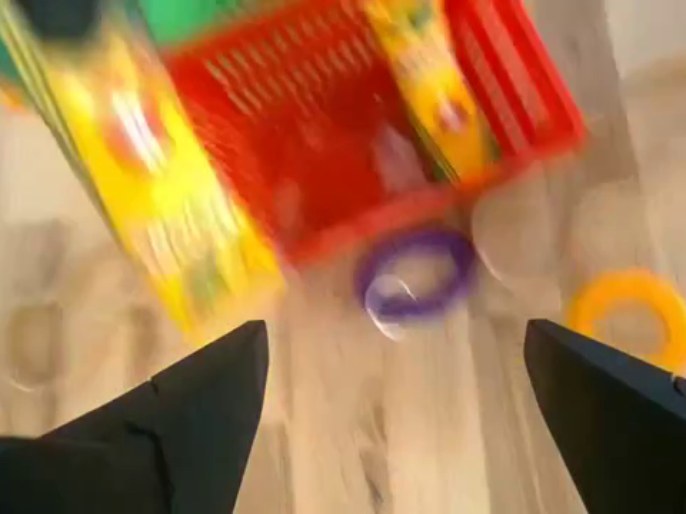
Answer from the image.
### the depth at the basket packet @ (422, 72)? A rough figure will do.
It's 20 cm away.

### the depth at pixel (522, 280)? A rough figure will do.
It's 22 cm away.

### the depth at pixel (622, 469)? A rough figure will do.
It's 7 cm away.

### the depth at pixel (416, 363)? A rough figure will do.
It's 22 cm away.

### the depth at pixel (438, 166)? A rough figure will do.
It's 21 cm away.

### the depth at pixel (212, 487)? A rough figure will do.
It's 8 cm away.

